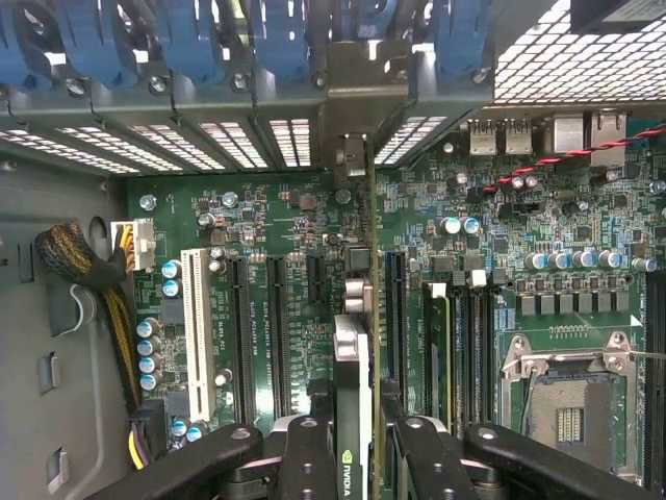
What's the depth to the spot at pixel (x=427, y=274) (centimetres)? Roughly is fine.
Approx. 22 centimetres
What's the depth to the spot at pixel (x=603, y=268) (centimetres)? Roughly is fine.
Approx. 22 centimetres
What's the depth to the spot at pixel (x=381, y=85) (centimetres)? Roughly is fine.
Approx. 10 centimetres
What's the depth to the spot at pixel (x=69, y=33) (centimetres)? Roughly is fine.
Approx. 9 centimetres
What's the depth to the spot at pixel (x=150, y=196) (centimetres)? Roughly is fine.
Approx. 21 centimetres
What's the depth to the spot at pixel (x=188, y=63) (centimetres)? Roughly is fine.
Approx. 9 centimetres
